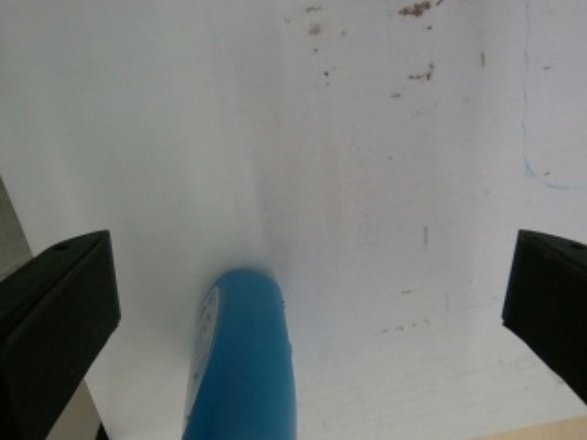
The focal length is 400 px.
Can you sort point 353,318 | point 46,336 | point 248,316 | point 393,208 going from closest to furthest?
point 46,336 → point 248,316 → point 393,208 → point 353,318

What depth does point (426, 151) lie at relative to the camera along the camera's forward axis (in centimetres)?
23.9

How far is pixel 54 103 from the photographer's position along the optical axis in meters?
0.204

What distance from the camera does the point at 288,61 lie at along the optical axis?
0.212 meters

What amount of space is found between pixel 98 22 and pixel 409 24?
0.530 ft

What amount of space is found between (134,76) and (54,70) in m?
0.041

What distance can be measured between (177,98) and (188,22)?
38 mm

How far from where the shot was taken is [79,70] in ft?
0.659

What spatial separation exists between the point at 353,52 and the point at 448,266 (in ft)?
0.487

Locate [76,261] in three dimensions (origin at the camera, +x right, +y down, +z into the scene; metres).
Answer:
(-0.042, 0.008, 0.075)

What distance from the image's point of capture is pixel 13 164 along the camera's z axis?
0.695 ft

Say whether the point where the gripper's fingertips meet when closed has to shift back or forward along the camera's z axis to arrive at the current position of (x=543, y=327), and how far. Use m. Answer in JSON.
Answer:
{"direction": "back", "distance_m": 0.027}

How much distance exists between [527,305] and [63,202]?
0.228 metres

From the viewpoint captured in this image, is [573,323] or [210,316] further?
[210,316]

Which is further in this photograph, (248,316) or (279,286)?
(279,286)

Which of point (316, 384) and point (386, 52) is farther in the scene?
point (316, 384)

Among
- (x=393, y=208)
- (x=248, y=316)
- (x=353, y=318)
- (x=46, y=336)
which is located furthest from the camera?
(x=353, y=318)

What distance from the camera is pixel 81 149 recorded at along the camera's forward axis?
21.4 cm

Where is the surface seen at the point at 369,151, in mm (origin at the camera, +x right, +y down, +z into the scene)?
(44, -40, 234)

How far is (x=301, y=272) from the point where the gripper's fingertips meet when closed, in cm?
14.4

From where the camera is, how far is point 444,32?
0.714ft

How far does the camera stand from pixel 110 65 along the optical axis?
0.202 metres

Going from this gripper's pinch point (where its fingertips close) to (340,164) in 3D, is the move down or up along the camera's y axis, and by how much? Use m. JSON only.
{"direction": "up", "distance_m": 0.041}

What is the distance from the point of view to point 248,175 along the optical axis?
23.0cm

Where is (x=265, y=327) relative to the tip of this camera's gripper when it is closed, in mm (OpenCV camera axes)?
(-17, 45, 86)

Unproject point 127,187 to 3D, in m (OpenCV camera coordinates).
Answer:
(-0.096, -0.018, 0.224)

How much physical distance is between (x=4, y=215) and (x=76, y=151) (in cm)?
14.8
